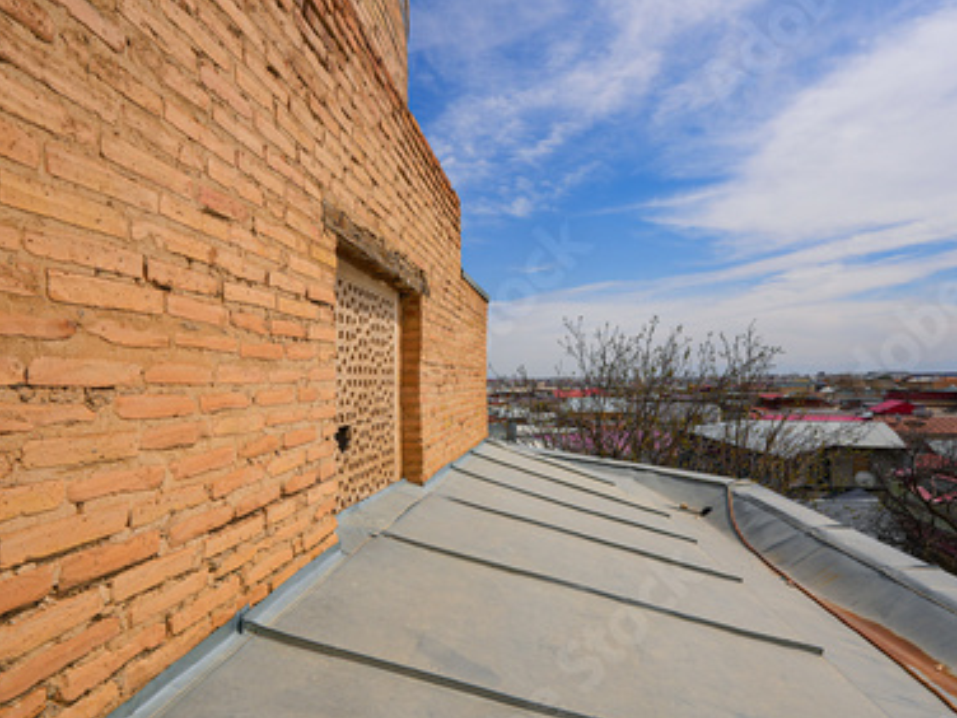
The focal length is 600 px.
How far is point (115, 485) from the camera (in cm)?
150.3
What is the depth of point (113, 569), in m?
1.50
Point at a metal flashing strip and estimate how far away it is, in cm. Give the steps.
Pixel: (614, 597)
Edges: (380, 535), (823, 653)
Size in pixels = sqrt((823 - 380)^2 + (653 - 535)^2) = 458 px
Physical size ≈ 165.0 cm
Distance from the camera = focal length * physical size / size in pixels = 600 * 165.0 / 458 = 216.2 cm
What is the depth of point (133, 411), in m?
1.53
